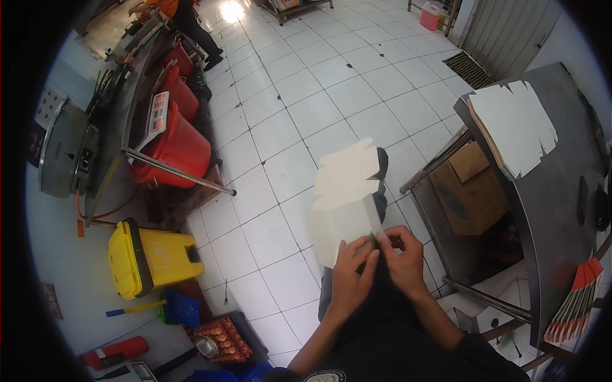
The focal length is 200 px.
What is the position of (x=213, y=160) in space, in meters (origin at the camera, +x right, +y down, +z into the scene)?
(-0.755, -0.197, 1.130)

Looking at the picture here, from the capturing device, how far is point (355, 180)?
420mm

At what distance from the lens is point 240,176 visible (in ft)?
3.991

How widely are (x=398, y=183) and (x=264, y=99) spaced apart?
1.144 metres

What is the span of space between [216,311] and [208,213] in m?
0.730

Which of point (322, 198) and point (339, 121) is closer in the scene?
point (322, 198)

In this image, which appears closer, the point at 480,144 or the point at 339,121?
the point at 480,144

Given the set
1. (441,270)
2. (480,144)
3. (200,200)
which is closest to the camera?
(480,144)

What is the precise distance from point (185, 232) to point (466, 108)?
1.726 meters

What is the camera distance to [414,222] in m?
0.987

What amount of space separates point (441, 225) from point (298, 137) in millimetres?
979

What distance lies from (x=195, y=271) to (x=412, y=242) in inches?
53.97

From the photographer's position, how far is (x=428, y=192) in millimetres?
875

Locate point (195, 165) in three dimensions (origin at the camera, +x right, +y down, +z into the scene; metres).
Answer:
(-0.798, -0.147, 0.982)

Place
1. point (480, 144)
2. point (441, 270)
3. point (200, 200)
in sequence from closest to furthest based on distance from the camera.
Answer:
point (480, 144) → point (441, 270) → point (200, 200)

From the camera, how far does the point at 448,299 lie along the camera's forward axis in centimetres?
74.2

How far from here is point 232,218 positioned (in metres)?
1.161

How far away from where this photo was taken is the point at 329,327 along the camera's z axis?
302 millimetres

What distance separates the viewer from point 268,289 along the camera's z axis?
1041 millimetres

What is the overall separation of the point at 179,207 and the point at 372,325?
1.332m

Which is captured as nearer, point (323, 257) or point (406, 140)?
point (323, 257)

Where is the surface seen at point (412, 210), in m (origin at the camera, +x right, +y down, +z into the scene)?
(0.463, 0.117, 1.001)

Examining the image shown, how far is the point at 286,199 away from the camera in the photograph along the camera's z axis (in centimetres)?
113.6
